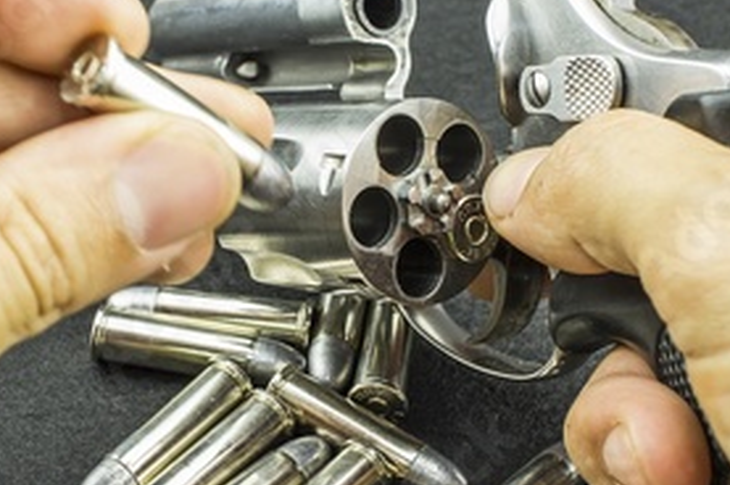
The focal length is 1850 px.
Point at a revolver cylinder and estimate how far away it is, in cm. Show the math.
Position in the image: (375, 201)
Endpoints: (222, 230), (494, 167)
Apparent size = √((494 − 222)² + (230 − 167)²) = 279 px
Real size ≈ 5.0 cm
Depth = focal length × real size ÷ apparent size = 1850 × 5.0 ÷ 279 = 33.2 cm
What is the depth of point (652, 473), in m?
0.30
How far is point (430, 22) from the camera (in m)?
0.48
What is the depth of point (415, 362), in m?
0.41
